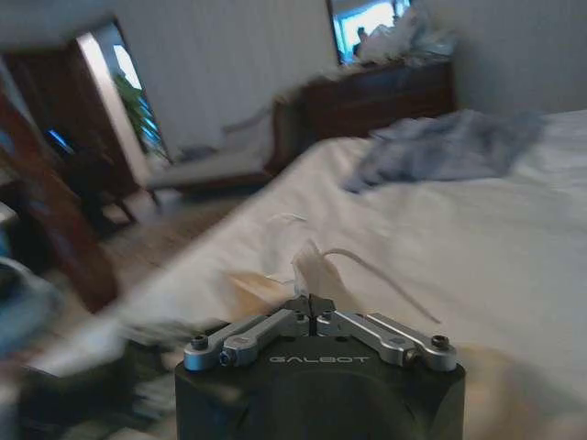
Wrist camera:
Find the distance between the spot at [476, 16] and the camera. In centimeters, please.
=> 273.6
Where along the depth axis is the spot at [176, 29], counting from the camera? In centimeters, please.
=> 373.4
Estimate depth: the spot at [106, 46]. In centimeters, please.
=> 448.7
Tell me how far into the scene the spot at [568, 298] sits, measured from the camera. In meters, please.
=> 0.422
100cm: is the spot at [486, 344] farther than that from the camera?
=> no
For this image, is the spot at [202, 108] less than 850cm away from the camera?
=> yes
